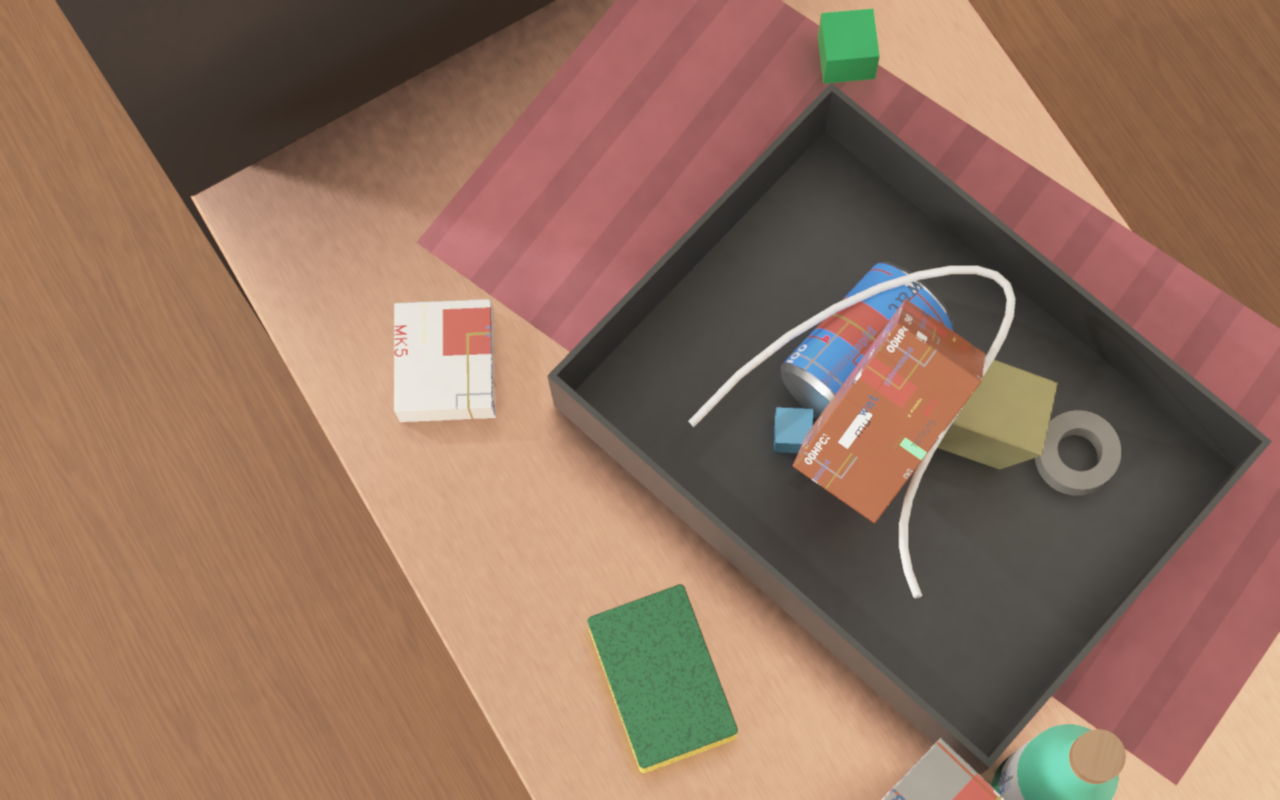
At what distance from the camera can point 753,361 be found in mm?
1430

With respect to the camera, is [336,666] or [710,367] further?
[336,666]

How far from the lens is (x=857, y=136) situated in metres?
1.503

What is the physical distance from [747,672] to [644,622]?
85mm

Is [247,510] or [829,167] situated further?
[247,510]

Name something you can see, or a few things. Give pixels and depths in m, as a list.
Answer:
- bottle (1063,766): 1.216 m

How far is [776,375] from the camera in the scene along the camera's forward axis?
4.884 feet

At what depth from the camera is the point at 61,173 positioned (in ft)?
7.402

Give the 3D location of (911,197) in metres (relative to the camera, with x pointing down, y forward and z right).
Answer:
(-0.151, 1.518, 0.202)

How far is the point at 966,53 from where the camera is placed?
156.1 centimetres

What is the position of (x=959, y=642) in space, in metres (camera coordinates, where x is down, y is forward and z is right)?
(0.170, 1.431, 0.225)

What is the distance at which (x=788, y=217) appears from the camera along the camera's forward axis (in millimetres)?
1523

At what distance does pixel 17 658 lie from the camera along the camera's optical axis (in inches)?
82.87

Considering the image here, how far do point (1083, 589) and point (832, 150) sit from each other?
377 millimetres

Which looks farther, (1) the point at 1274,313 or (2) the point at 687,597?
(1) the point at 1274,313

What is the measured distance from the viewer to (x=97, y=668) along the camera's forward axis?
210.0 centimetres

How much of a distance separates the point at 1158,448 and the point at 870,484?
260mm

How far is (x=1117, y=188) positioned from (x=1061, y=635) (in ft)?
3.000
